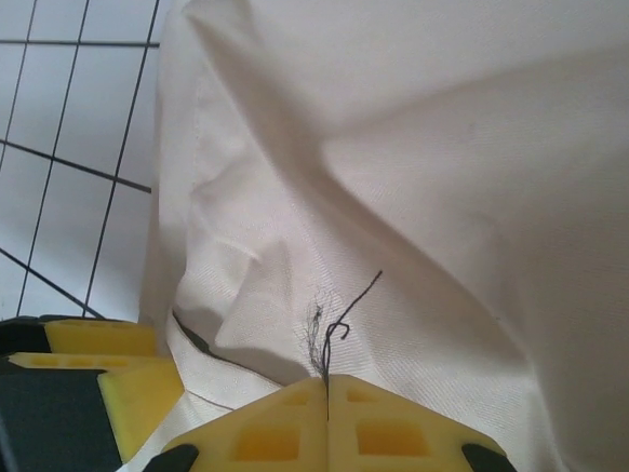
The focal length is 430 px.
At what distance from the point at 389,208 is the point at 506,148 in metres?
0.038

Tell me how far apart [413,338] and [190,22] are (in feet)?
0.513

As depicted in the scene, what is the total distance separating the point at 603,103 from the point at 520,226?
3.8 centimetres

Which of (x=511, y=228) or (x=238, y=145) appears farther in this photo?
(x=238, y=145)

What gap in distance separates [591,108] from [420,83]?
0.162 ft

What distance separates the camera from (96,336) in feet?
0.686

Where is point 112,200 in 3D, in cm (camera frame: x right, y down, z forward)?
(-14.9, -2.6, 31.6)

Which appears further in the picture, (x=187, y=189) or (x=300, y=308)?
(x=187, y=189)

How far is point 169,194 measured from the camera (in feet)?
0.653

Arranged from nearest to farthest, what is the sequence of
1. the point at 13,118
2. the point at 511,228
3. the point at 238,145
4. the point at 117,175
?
the point at 511,228 → the point at 238,145 → the point at 117,175 → the point at 13,118

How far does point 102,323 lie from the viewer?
8.71 inches

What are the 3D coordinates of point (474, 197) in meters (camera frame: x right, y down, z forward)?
(0.048, -0.012, 0.127)

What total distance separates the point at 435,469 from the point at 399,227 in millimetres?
86

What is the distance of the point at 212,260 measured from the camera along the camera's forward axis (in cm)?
16.7

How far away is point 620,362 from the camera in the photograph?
10.9 cm

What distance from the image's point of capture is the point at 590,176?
0.113 m

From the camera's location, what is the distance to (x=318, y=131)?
0.153 metres

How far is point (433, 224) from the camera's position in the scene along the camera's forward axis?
0.132 meters

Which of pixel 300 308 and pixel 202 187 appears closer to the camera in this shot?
pixel 300 308

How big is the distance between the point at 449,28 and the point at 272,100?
0.217ft

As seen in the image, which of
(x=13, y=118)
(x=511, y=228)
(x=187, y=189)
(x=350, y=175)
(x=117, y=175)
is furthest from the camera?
(x=13, y=118)

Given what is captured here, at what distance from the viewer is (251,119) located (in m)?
0.159

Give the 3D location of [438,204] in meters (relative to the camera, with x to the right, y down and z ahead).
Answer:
(0.038, -0.010, 0.131)
